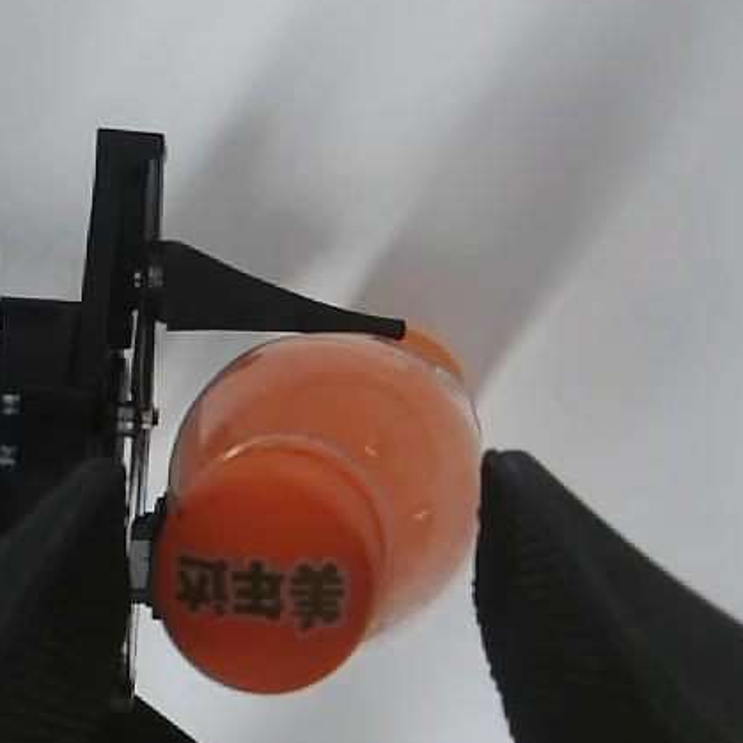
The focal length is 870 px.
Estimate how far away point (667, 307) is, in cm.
33.4
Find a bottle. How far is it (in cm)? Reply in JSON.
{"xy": [321, 518], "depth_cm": 11.1}
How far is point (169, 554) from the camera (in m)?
0.114
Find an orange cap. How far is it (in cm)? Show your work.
Location: (270, 554)
Edges: (195, 664), (353, 467)
Apparent size = sqrt((353 - 195)^2 + (664 - 467)^2) = 253 px
Actual size: about 3.3 cm
Distance = focal length * actual size / apparent size = 870 * 3.3 / 253 = 11.3 cm
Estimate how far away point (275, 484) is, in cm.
11.2
